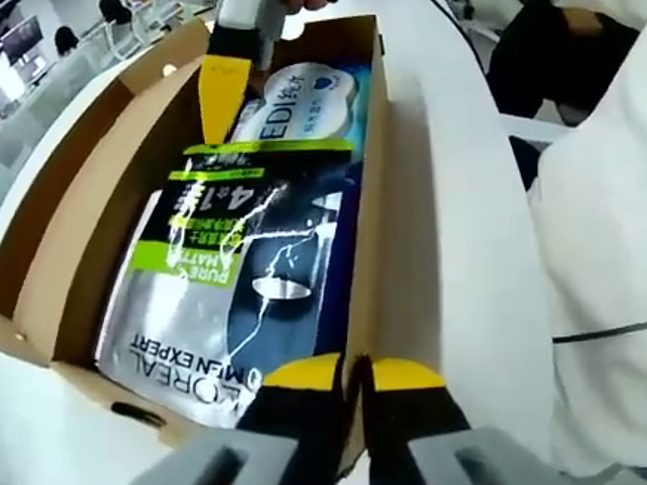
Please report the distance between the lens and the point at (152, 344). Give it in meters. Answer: Its depth is about 0.13 m.
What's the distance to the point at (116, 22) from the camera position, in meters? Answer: Roughly 2.16 m.
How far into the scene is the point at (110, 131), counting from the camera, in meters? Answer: About 0.27 m.
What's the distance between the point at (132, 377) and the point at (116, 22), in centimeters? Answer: approx 379 cm
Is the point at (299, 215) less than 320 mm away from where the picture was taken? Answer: yes
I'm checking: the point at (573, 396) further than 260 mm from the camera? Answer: no
